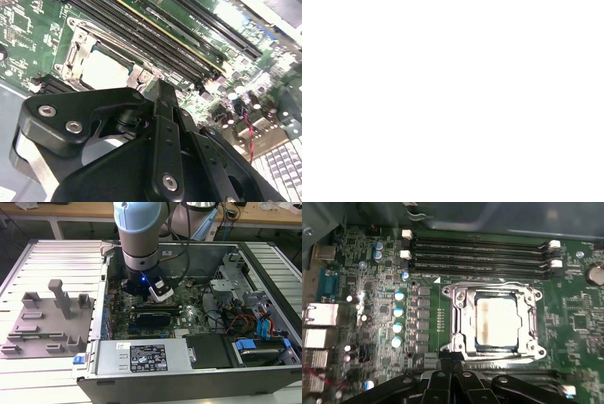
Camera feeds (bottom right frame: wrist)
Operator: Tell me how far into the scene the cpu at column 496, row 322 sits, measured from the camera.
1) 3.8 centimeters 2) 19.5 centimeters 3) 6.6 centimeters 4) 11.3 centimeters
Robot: 2
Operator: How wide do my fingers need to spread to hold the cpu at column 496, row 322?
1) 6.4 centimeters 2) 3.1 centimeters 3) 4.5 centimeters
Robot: 3
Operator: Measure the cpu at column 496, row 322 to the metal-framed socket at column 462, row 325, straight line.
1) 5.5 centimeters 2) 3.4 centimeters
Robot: 2
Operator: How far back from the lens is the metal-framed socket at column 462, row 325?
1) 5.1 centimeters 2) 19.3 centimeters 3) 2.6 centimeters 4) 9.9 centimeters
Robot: 2
